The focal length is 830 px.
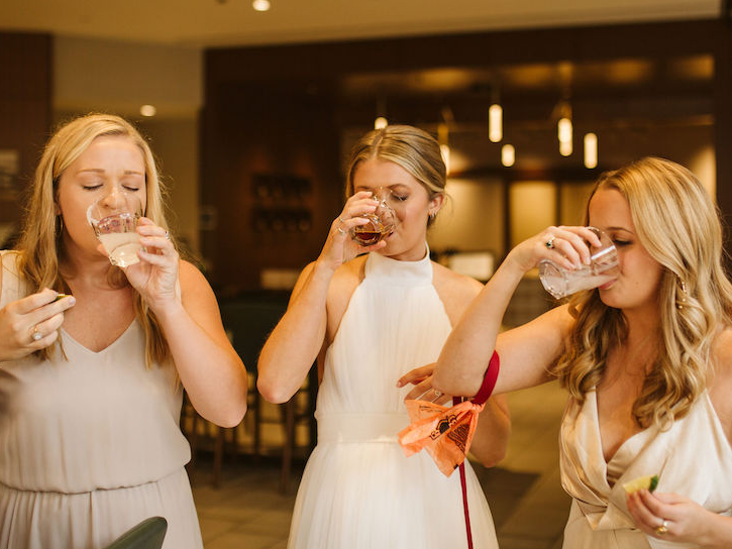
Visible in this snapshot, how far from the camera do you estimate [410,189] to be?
6.32 feet

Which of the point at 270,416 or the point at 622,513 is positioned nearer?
the point at 622,513

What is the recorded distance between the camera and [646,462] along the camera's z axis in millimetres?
1503

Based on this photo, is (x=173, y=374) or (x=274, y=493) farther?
(x=274, y=493)

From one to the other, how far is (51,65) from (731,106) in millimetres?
7695

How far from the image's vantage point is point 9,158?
9684 mm

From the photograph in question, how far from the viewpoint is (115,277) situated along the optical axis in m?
1.76

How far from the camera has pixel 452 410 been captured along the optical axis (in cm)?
175

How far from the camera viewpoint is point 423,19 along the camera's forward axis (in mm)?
9193

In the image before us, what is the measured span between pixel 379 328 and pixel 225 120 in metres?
9.30

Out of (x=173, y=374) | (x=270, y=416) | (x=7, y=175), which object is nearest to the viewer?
(x=173, y=374)

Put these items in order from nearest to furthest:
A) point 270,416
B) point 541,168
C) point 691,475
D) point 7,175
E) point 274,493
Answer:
point 691,475 < point 274,493 < point 270,416 < point 7,175 < point 541,168

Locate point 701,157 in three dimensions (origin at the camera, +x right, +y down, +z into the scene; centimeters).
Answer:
(454, -158, 1119)

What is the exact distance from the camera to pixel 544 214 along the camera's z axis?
12.3m

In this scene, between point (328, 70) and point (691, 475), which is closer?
point (691, 475)

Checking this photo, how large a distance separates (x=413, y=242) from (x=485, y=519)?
66 centimetres

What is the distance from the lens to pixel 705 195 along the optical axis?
1564 mm

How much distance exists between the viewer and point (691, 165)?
11216mm

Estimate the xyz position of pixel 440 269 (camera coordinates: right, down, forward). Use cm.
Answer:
(19, -1, 214)

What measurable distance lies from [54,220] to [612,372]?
1.18 metres

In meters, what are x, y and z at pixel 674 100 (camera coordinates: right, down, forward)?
(3.90, -2.20, 10.41)

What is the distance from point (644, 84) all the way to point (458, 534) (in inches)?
376

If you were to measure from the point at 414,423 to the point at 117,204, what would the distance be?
0.75m
